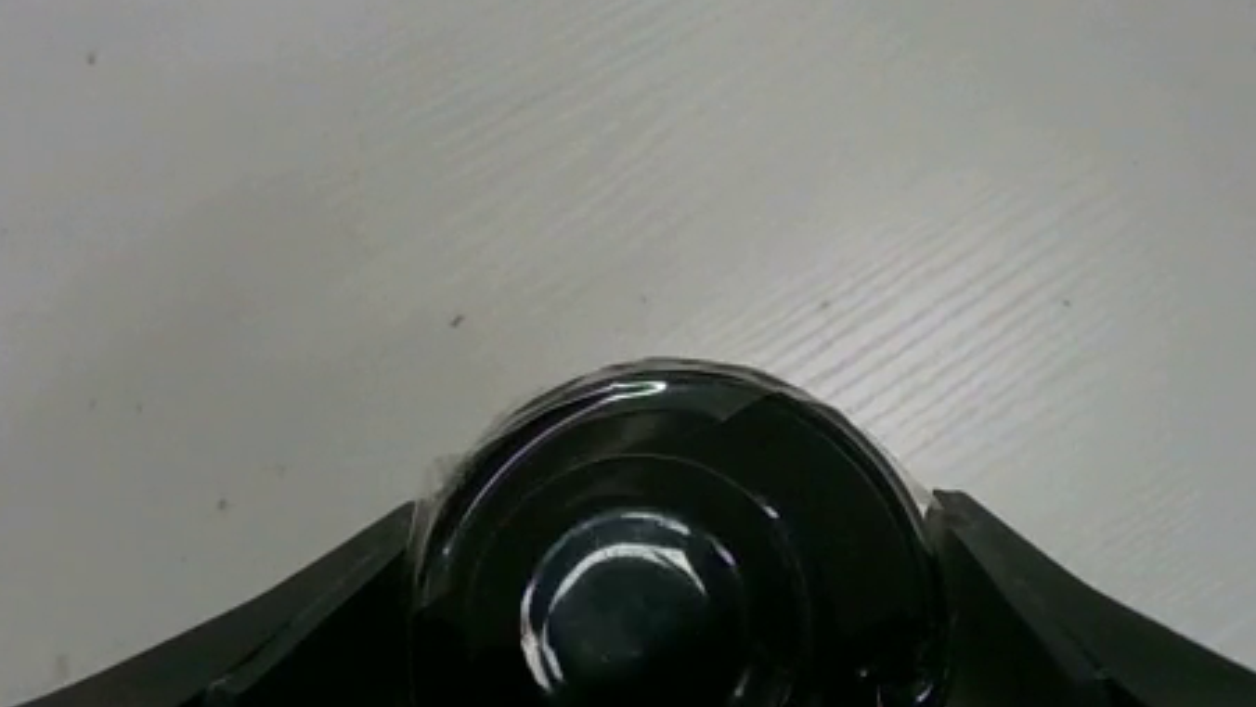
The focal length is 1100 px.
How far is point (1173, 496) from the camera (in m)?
0.221
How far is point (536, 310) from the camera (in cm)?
23.2
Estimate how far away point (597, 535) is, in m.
0.109
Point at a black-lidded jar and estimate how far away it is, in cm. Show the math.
Pixel: (680, 622)
Edge pixels: (413, 642), (945, 642)
Size in pixels = 945 - 413 = 532 px
Actual size ≈ 5.4 cm
Depth = focal length × actual size / size in pixels = 1100 × 5.4 / 532 = 11.2 cm
